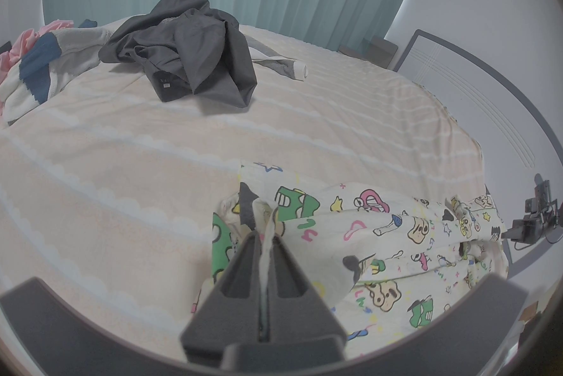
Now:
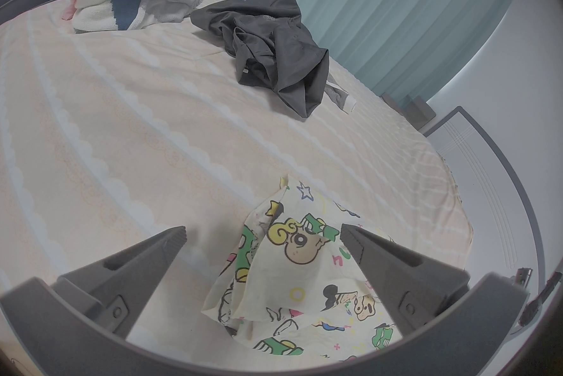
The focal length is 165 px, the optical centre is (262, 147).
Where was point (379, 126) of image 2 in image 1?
[343, 79]
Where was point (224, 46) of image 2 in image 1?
[142, 70]
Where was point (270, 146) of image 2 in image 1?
[207, 159]
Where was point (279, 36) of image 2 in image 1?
[178, 34]
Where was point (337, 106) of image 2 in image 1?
[287, 78]
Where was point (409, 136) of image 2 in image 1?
[378, 77]
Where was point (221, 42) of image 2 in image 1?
[138, 67]
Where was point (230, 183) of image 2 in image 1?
[167, 224]
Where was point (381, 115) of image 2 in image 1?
[342, 68]
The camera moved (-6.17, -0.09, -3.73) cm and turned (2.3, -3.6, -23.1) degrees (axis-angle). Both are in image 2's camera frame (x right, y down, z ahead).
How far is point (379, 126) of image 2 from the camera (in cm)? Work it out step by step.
In image 1: (343, 79)
Lens distortion: too large to triangulate
Depth ≈ 56.7 cm
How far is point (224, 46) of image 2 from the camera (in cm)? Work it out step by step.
In image 1: (142, 70)
Lens distortion: too large to triangulate
Depth ≈ 33.3 cm
